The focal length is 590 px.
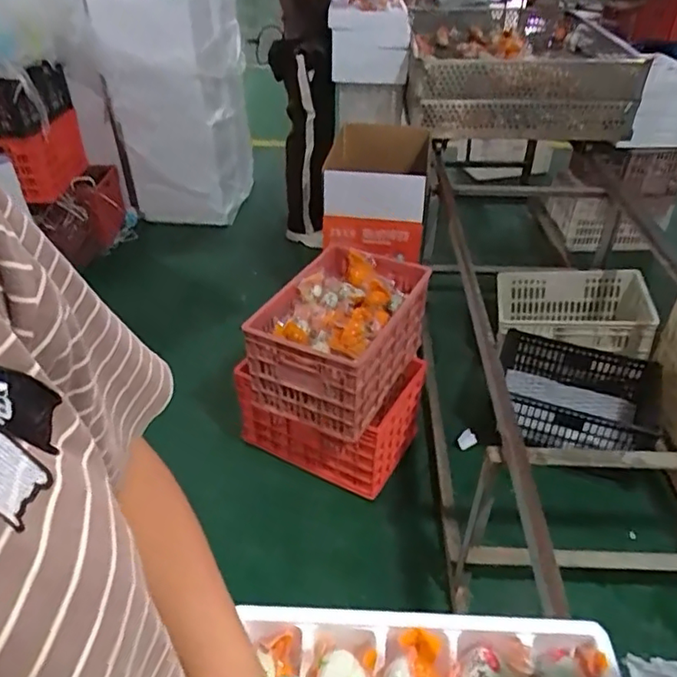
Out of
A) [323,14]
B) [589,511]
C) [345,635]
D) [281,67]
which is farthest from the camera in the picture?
[281,67]

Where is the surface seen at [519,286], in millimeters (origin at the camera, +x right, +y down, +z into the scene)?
(660, -189, 2140)

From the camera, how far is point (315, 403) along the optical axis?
1.43 m

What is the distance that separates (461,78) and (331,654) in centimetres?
215.2

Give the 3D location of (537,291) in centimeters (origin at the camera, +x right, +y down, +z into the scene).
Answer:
(74.5, -17.7, 219.2)

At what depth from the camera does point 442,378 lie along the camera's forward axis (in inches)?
81.63

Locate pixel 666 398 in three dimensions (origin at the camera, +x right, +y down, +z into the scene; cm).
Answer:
(92.2, 16.9, 164.6)

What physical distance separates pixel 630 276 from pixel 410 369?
37.75 inches

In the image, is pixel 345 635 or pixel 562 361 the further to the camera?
pixel 562 361

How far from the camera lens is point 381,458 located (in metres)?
1.60

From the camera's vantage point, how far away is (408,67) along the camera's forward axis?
2.30 meters

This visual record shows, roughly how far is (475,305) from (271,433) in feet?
2.25

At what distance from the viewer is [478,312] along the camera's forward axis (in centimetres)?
145.8

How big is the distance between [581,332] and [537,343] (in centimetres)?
19.6

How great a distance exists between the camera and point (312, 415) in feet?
4.80

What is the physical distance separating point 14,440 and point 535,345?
6.049ft

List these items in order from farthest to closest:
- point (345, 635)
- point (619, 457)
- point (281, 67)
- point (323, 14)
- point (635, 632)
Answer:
1. point (281, 67)
2. point (323, 14)
3. point (635, 632)
4. point (619, 457)
5. point (345, 635)

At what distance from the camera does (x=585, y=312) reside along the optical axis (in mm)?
2206

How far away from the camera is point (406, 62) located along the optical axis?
90.32 inches

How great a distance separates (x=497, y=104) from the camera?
2101 millimetres

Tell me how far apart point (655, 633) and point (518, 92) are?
1.80 m

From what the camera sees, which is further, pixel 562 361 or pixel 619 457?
pixel 562 361

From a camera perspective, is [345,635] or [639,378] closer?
[345,635]
